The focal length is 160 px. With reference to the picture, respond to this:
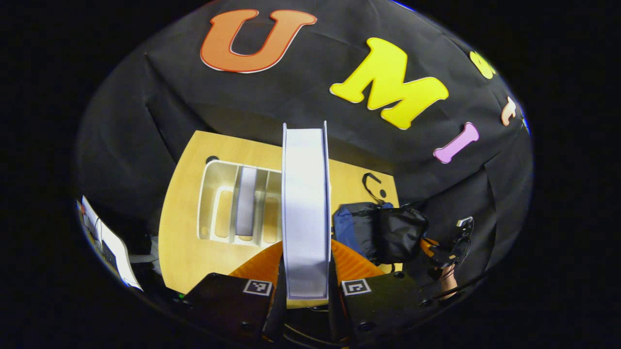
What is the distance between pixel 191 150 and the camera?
464mm

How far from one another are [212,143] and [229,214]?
331 millimetres

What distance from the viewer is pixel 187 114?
46.5 cm

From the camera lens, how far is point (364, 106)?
1.520ft

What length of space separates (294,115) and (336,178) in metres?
0.360

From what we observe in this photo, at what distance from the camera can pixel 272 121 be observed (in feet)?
1.841

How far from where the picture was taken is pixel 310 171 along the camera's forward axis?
0.123m

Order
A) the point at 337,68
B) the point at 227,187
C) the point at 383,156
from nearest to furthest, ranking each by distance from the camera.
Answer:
the point at 337,68, the point at 227,187, the point at 383,156

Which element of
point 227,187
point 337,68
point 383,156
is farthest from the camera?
point 383,156

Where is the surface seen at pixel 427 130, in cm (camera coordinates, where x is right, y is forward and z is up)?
(49.8, 48.3, 22.3)

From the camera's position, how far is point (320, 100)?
0.466 m

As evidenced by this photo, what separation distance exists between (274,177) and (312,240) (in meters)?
0.334

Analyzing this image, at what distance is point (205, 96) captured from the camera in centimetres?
40.1

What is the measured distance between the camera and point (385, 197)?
2.503ft

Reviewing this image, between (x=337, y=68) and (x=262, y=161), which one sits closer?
(x=337, y=68)

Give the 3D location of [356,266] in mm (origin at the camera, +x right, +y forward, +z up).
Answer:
(34, 90, -75)

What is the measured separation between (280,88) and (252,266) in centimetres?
52.8

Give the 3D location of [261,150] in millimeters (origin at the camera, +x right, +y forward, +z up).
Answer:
(-198, 601, 120)

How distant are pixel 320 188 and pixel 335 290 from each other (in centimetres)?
8.6

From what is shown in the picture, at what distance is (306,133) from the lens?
0.430ft

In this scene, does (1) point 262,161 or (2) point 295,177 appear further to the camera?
(1) point 262,161

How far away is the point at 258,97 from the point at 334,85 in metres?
0.261

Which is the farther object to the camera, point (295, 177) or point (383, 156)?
point (383, 156)
